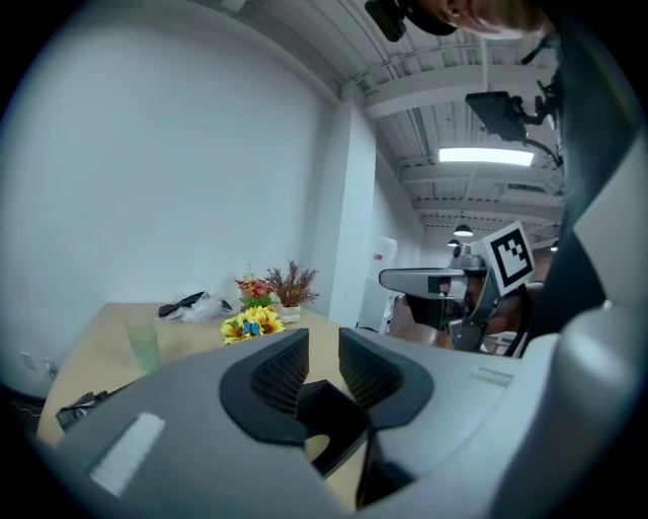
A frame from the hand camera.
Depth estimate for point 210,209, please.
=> The depth of point 210,209 is 67.8 centimeters.
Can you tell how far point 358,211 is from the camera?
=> Looking through the camera, point 358,211 is about 134.7 centimeters away.
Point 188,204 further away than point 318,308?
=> nope
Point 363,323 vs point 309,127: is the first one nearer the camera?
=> nope
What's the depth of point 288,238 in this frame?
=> Relative to the camera, point 288,238 sits at a depth of 110.3 centimeters.
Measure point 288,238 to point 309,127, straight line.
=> As the crow flies, point 288,238 to point 309,127 is 99.4 centimeters.
